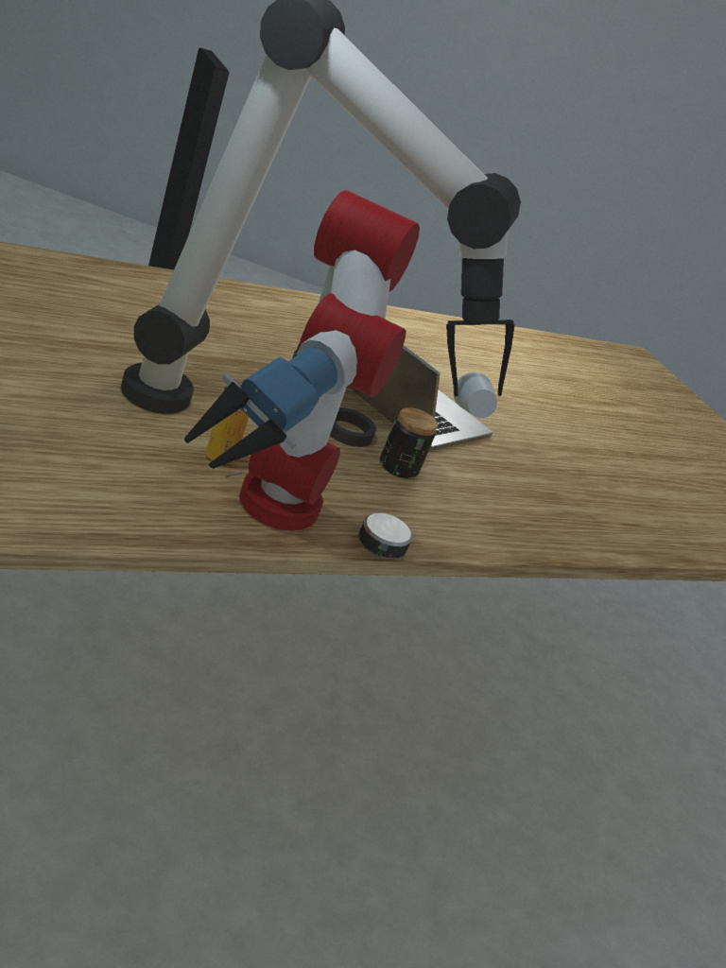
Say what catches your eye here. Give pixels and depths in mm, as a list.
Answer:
- jar [408,442]: 1784 mm

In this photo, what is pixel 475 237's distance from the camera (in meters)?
1.482

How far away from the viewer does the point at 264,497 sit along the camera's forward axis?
1.562m

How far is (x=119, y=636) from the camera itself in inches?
96.39

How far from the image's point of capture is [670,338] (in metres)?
4.775

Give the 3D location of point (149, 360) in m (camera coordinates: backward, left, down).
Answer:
(-1.711, 0.372, -0.215)

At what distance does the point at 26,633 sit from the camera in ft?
7.727

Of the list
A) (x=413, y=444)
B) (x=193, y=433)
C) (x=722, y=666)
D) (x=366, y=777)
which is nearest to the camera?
(x=193, y=433)

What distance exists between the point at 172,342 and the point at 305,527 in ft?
1.291

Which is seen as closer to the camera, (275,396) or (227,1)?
(275,396)

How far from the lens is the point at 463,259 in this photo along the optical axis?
1.526m

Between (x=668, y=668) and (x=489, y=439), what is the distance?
4.688 feet

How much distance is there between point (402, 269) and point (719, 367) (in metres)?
3.848

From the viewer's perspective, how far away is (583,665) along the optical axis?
117.62 inches

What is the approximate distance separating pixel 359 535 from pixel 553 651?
156.4cm

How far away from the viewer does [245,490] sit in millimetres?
1571

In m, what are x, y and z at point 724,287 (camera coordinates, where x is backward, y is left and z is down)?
(-4.623, -1.705, -0.925)

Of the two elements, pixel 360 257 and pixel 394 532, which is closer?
pixel 360 257
